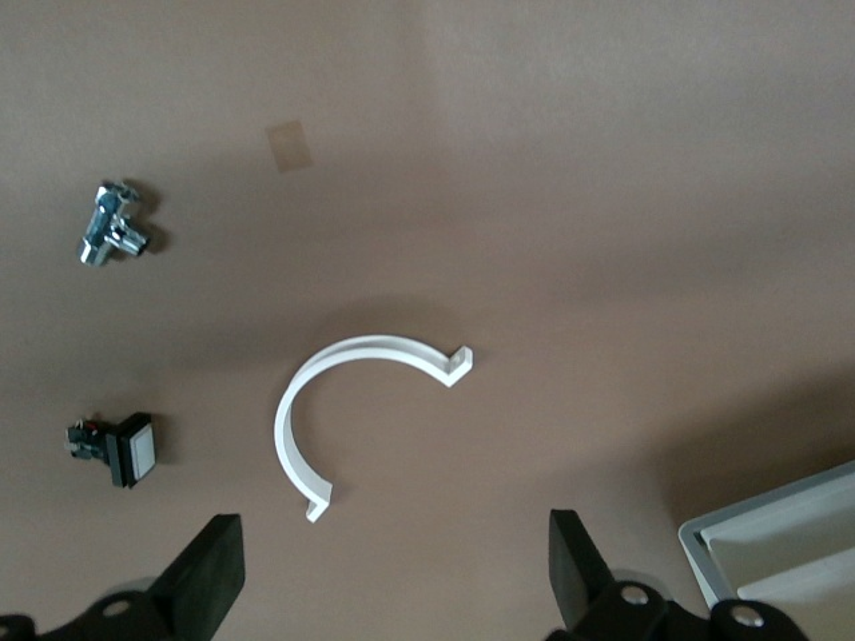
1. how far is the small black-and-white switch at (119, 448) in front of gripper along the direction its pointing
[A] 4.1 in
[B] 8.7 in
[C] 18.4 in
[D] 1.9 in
[B]
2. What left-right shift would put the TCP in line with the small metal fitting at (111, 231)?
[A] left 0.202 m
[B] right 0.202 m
[A]
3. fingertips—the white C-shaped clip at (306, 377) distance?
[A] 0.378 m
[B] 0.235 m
[B]
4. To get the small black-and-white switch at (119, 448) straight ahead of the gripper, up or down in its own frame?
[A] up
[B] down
[B]
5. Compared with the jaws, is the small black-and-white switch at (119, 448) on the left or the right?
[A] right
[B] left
[B]
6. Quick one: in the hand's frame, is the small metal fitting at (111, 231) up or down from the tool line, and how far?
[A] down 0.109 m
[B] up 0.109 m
[B]
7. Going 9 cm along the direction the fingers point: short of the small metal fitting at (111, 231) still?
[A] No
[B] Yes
[B]
